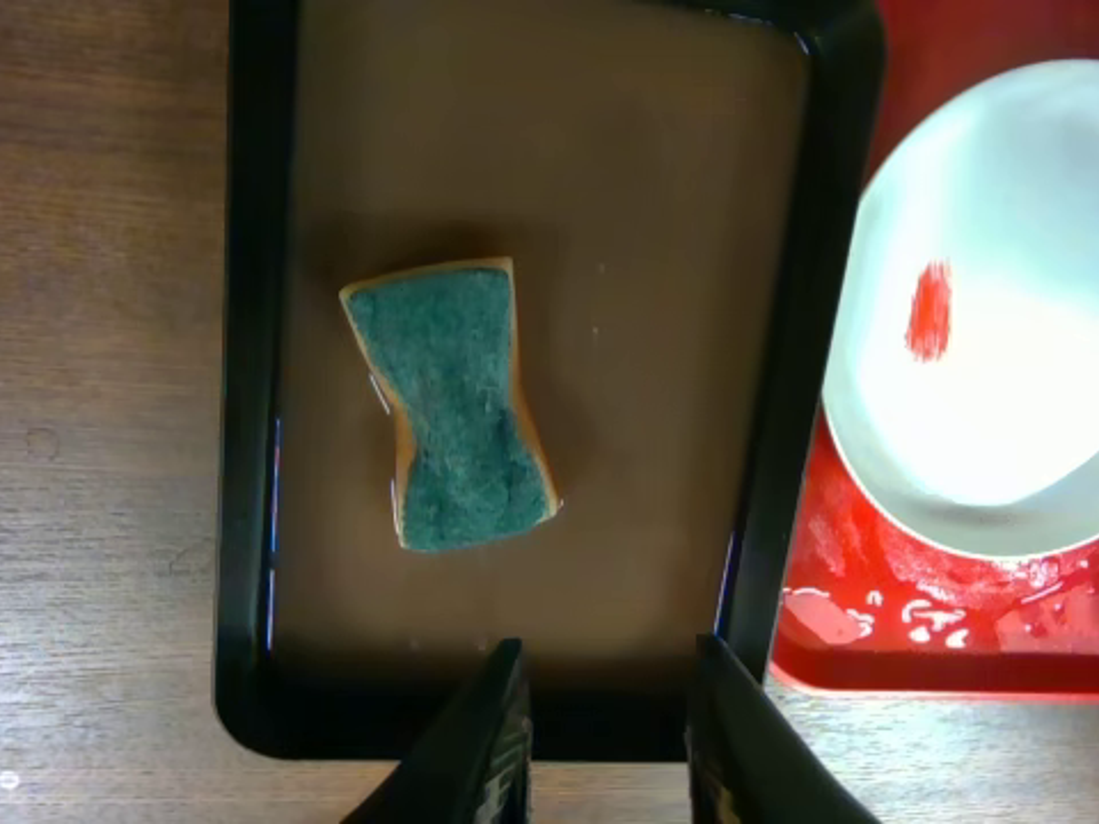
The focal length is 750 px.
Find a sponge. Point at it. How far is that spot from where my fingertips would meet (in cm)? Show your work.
Where the fingertips would meet: at (607, 676), depth ≈ 9.5 cm
Sponge: at (449, 406), depth ≈ 24.0 cm
Ahead = object depth - fingertip depth = 24.0 - 9.5 = 14.5 cm
Right of the fingertips ≈ -5.2 cm
Down from the fingertips ≈ -3.6 cm
Distance = √(ahead² + right² + down²) = √(14.5² + (-5.2)² + (-3.6)²) = 15.8 cm
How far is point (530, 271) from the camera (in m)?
0.26
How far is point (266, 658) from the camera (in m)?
0.27
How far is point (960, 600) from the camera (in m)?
0.32
